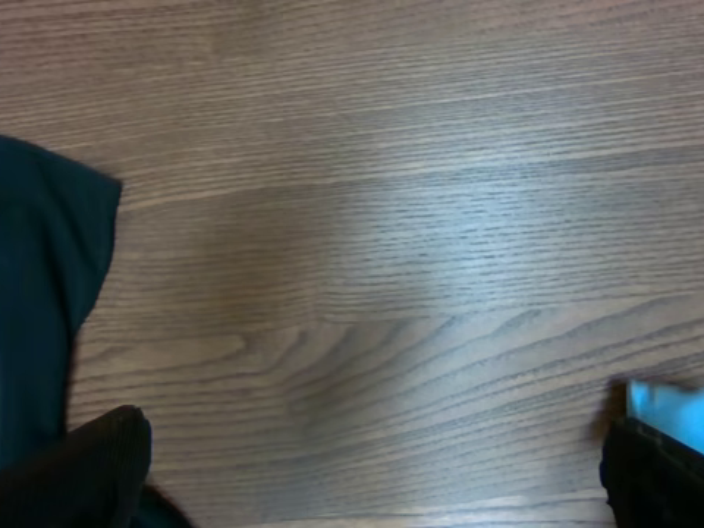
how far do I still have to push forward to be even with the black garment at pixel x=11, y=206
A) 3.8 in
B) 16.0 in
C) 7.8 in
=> C) 7.8 in
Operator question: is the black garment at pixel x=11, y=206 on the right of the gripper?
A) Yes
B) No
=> B) No
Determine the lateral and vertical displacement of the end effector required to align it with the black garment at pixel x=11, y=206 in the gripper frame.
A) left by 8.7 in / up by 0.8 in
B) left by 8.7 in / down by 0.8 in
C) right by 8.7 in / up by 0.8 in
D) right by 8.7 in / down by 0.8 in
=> B) left by 8.7 in / down by 0.8 in
